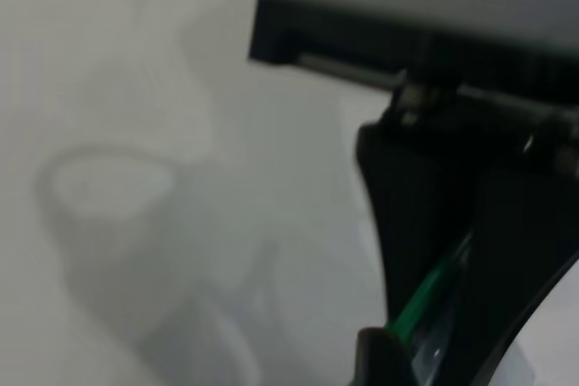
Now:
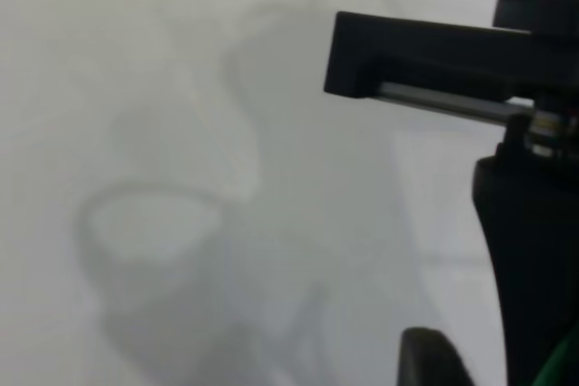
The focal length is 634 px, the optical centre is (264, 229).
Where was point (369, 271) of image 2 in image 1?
[325, 226]
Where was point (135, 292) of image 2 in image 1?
[112, 252]
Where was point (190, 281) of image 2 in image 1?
[162, 241]
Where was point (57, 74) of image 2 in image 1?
[29, 51]
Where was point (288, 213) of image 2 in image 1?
[250, 176]
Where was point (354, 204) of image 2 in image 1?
[310, 166]
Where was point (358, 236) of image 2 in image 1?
[314, 195]
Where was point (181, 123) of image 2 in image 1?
[148, 95]
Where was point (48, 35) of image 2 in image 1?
[18, 14]
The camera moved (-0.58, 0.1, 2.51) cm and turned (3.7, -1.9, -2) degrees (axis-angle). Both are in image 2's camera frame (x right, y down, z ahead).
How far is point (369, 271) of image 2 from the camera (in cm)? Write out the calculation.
Same point in image 1: (325, 226)
Lens distortion: small
Without the rotation = (325, 226) rotated by (-3.7, 1.9, 2) degrees = (346, 270)
Parallax in x = 346 - 369 = -23 px
Pixels from centre = 346 - 264 = 82 px
Depth = (focal length * move right - pixels from centre * move ahead) / parallax = (634 * (-0.58) - 82 * 2.51) / (-23) = (-367.72 - 205.82) / (-23) = -573.54 / (-23) = 24.9 cm
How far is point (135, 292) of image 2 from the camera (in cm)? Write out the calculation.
Same point in image 1: (112, 252)
Lens distortion: small
Without the rotation = (112, 252) rotated by (-3.7, 1.9, 2) degrees = (132, 288)
Parallax in y = 288 - 292 = -4 px, too small to triangulate
Estimated depth: about 22.2 cm
